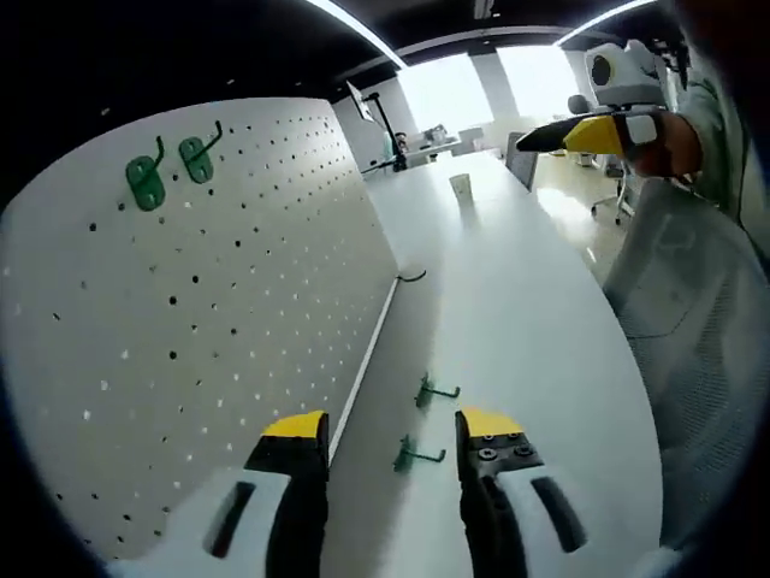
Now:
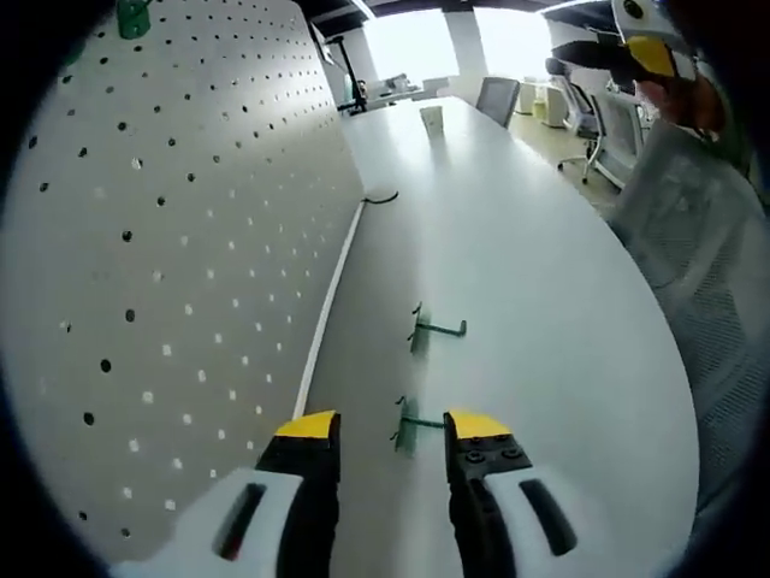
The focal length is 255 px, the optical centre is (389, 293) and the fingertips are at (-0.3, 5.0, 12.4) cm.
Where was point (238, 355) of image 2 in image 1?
[271, 409]
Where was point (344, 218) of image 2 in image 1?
[378, 295]
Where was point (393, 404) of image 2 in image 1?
[398, 441]
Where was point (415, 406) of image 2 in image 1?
[415, 444]
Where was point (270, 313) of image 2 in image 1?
[298, 381]
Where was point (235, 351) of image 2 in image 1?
[269, 405]
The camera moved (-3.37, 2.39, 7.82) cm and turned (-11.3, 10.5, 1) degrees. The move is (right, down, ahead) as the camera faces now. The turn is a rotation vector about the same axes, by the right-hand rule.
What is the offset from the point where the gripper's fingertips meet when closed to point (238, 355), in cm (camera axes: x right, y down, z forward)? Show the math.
Same point in image 1: (271, 409)
Lens distortion: too large to triangulate
Depth by eye ≈ 13.3 cm
Right of the camera ≈ -9.2 cm
Down from the camera ≈ 3.8 cm
Offset = (right, down, depth) − fingertips = (-9.2, 3.8, 13.3) − (-0.3, 5.0, 12.4) = (-8.9, -1.2, 0.9) cm
Between the fingers? no
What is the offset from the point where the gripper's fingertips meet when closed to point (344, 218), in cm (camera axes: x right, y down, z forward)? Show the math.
Same point in image 1: (378, 295)
Lens distortion: too large to triangulate
Depth by eye ≈ 32.1 cm
Right of the camera ≈ -5.9 cm
Down from the camera ≈ -9.8 cm
Offset = (right, down, depth) − fingertips = (-5.9, -9.8, 32.1) − (-0.3, 5.0, 12.4) = (-5.6, -14.8, 19.7) cm
Between the fingers? no
